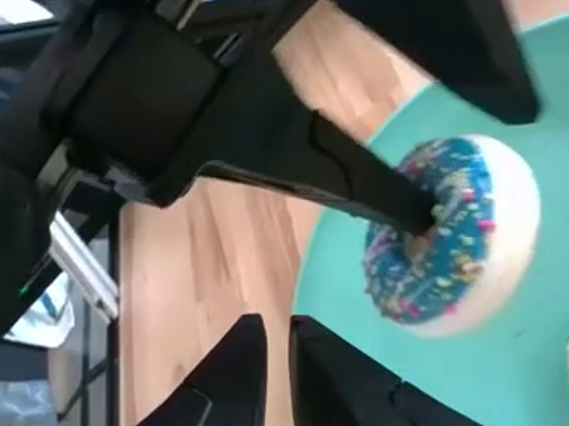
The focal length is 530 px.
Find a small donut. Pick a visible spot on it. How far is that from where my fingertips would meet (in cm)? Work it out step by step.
Where the fingertips would meet: at (286, 346), depth ~ 10.9 cm
Small donut: at (443, 275), depth ~ 10.7 cm
Ahead = object depth - fingertip depth = 10.7 - 10.9 = -0.2 cm
Right of the fingertips ~ 3.2 cm
Down from the fingertips ~ -1.5 cm
Straight-line distance = sqrt(ahead**2 + right**2 + down**2) = sqrt((-0.2)**2 + 3.2**2 + (-1.5)**2) = 3.5 cm
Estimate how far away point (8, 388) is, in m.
2.303
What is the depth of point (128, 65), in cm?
8.4
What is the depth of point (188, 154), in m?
0.086
